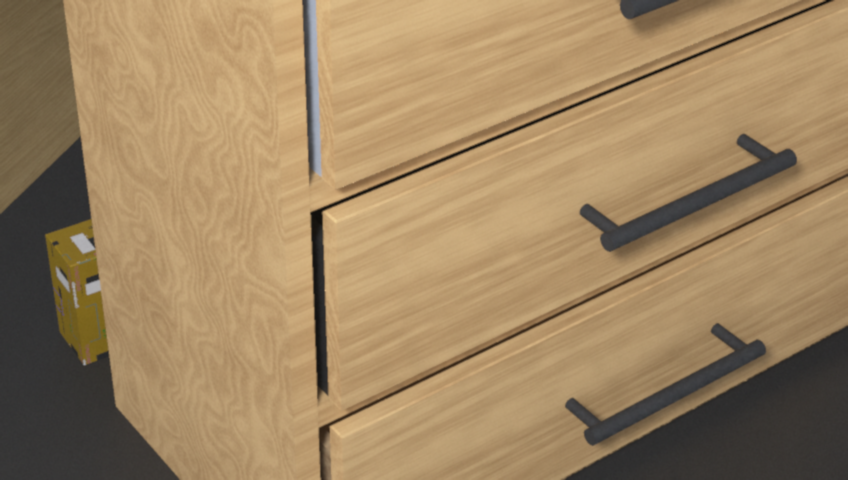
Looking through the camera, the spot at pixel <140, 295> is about 1.07 m away.
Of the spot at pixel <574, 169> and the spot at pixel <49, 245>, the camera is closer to the spot at pixel <574, 169>.
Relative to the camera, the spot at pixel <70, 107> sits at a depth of 2.97 m.
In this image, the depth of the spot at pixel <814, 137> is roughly 1.09 m.
